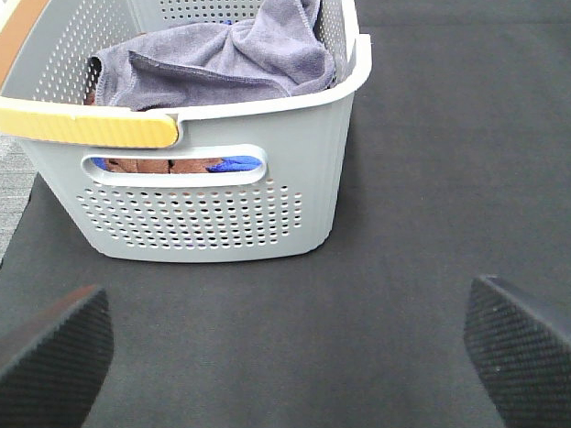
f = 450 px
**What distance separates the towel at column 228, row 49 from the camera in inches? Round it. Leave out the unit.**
20

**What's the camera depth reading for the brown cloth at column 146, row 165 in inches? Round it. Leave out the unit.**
16

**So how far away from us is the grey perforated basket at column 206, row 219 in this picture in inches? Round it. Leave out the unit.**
14

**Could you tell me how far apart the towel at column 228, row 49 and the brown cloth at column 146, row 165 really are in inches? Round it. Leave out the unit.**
7

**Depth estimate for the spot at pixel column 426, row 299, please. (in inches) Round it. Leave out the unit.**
16

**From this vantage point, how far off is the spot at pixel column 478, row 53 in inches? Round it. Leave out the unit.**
24

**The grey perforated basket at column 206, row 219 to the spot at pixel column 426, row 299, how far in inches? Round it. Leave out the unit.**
8

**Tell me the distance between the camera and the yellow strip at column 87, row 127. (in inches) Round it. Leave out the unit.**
10

